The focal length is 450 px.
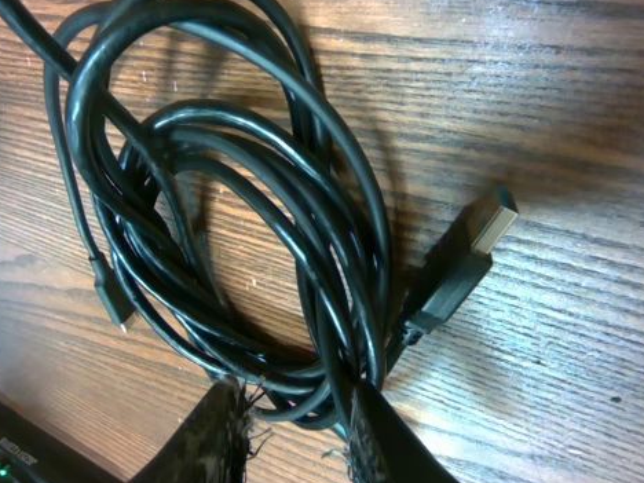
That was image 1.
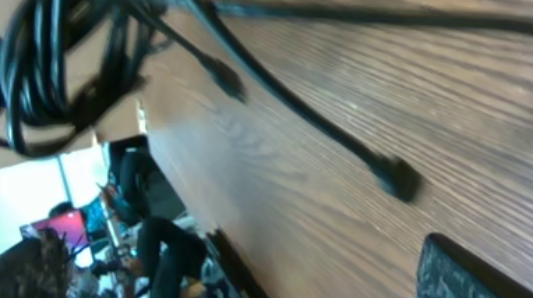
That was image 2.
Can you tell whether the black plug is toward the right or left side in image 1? right
